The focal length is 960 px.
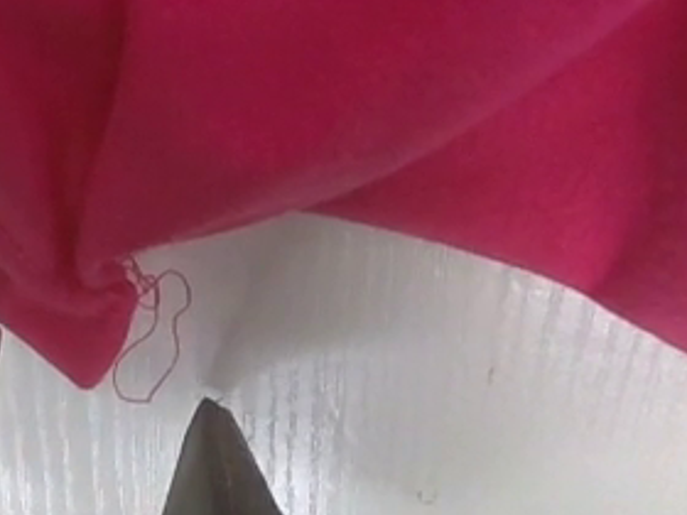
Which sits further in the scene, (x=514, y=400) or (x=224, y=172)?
(x=514, y=400)

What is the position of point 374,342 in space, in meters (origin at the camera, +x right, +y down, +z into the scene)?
(0.004, 0.013, 0.152)

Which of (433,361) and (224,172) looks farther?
(433,361)

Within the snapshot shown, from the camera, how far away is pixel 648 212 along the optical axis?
0.129 metres

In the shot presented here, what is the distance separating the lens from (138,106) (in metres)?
0.116

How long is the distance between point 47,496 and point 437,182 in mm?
92

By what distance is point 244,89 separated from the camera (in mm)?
114

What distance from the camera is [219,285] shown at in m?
0.147

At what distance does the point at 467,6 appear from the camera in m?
0.111

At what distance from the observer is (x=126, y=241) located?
125mm

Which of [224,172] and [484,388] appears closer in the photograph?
[224,172]

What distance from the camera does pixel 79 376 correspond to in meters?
0.147

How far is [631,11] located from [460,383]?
0.209 feet

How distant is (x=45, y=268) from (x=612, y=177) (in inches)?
3.00

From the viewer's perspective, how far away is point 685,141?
122 mm

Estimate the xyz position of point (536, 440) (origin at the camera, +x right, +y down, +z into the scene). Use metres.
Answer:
(0.030, 0.029, 0.161)

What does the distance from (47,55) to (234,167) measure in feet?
0.093

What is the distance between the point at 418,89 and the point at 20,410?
9.0 cm

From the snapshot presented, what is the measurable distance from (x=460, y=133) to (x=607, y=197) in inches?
0.87

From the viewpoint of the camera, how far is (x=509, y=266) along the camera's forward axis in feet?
0.477

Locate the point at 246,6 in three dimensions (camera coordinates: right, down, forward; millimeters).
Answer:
(-11, -29, 112)
